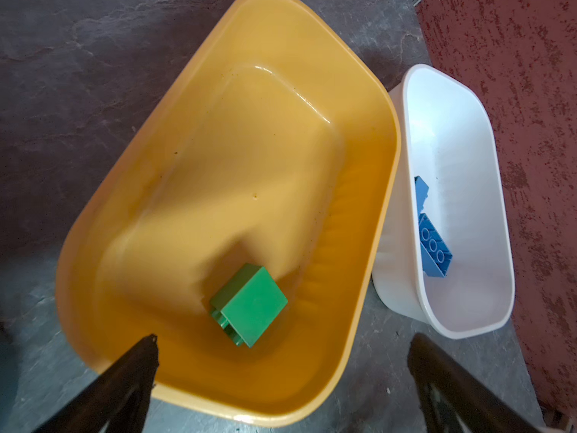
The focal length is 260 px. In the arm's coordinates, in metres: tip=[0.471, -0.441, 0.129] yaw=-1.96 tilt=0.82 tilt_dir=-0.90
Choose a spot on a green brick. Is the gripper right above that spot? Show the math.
Green brick: pixel (249, 302)
Where the gripper would land: (222, 317)
Gap right in the picture ≈ 0.016 m
Gap up in the picture ≈ 0.008 m
Picture right, in the arm's axes = (cos(yaw), sin(yaw)) = (cos(-1.96), sin(-1.96)) = (-0.379, -0.925)
Picture up, in the arm's axes = (-sin(yaw), cos(yaw)) = (0.925, -0.379)
Move = gap right * picture right + gap up * picture up = 0.016 * (-0.379, -0.925) + 0.008 * (0.925, -0.379) = (0.001, -0.018) m
New position = tip + move = (0.471, -0.441) + (0.001, -0.018) = (0.472, -0.459) m
Distance to move = sqrt(0.001^2 + (-0.018)^2) = 0.018 m
Lined up (within 0.02 m)? 0.018 < 0.02, so yes
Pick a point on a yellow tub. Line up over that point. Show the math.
Yellow tub: pixel (252, 173)
Where the gripper would land: (222, 317)
Gap right in the picture ≈ 0.027 m
Gap up in the picture ≈ 0.101 m
Picture right, in the arm's axes = (cos(yaw), sin(yaw)) = (cos(-1.96), sin(-1.96)) = (-0.379, -0.925)
Picture up, in the arm's axes = (-sin(yaw), cos(yaw)) = (0.925, -0.379)
Move = gap right * picture right + gap up * picture up = 0.027 * (-0.379, -0.925) + 0.101 * (0.925, -0.379) = (0.083, -0.063) m
New position = tip + move = (0.471, -0.441) + (0.083, -0.063) = (0.554, -0.504) m
Distance to move = sqrt(0.083^2 + (-0.063)^2) = 0.104 m
Lined up before the move (within 0.02 m)? 0.104 >= 0.02, so no
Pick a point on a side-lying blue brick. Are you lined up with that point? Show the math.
Side-lying blue brick: pixel (436, 254)
Where the gripper would land: (222, 317)
Gap right in the picture ≈ 0.239 m
Gap up in the picture ≈ 0.040 m
Picture right, in the arm's axes = (cos(yaw), sin(yaw)) = (cos(-1.96), sin(-1.96)) = (-0.379, -0.925)
Picture up, in the arm's axes = (-sin(yaw), cos(yaw)) = (0.925, -0.379)
Move = gap right * picture right + gap up * picture up = 0.239 * (-0.379, -0.925) + 0.040 * (0.925, -0.379) = (-0.054, -0.236) m
New position = tip + move = (0.471, -0.441) + (-0.054, -0.236) = (0.417, -0.677) m
Distance to move = sqrt((-0.054)^2 + (-0.236)^2) = 0.242 m
Lined up (within 0.02 m)? 0.242 >= 0.02, so no
